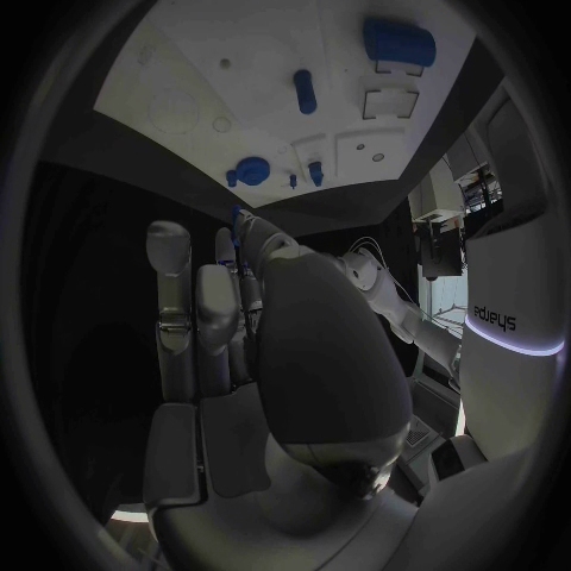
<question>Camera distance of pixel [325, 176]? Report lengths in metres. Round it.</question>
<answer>0.29 m</answer>
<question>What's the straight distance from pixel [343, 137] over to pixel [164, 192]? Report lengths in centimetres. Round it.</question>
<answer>34 cm</answer>
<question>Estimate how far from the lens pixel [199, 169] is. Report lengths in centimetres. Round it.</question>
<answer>23 cm</answer>
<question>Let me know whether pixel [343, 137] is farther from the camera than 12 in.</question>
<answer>no</answer>
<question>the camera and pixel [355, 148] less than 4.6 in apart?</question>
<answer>no</answer>
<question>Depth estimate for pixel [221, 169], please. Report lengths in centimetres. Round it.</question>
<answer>24 cm</answer>
